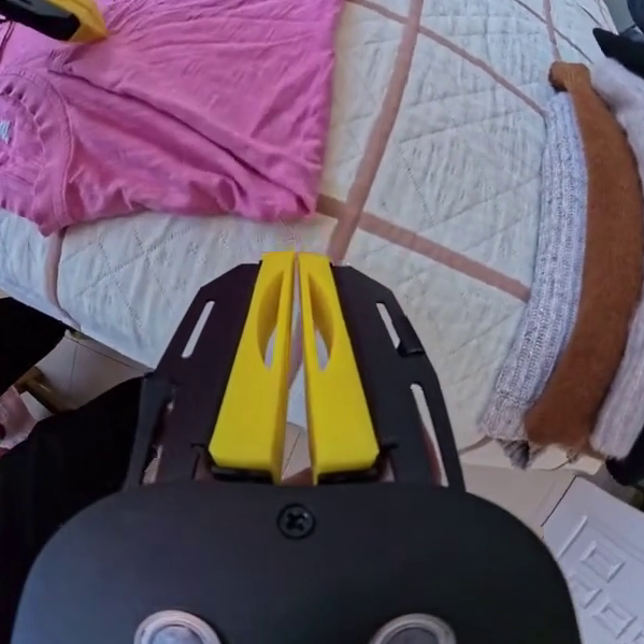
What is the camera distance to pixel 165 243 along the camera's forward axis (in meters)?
0.189

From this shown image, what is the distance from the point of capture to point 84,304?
0.193 metres

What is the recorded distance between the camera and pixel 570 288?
0.666 ft

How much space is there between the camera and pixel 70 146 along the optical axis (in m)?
0.155

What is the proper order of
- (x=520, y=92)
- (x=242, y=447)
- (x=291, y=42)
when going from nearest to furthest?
(x=242, y=447)
(x=291, y=42)
(x=520, y=92)

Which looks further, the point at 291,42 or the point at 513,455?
the point at 513,455

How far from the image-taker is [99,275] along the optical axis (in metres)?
0.188

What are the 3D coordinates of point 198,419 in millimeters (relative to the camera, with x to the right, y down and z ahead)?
(-29, 24, 67)

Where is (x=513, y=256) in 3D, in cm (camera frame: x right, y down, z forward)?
(17.0, -5.4, 23.4)

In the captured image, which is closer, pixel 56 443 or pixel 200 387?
pixel 200 387

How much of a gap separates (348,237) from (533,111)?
268 mm

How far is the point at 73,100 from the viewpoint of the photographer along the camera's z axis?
146 millimetres

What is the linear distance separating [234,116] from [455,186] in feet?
0.580

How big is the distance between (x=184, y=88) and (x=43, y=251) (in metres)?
0.169

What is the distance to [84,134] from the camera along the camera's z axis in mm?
157

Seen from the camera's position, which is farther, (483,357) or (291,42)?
(483,357)

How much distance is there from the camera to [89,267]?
18.5 cm

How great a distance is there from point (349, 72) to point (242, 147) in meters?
0.112

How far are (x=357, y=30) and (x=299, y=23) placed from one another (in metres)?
0.054

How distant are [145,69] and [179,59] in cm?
2.7

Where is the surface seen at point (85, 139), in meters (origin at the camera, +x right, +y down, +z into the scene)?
(-0.179, -0.135, 0.158)

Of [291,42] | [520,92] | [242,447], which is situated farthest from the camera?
[520,92]

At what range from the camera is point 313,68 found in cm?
17.5
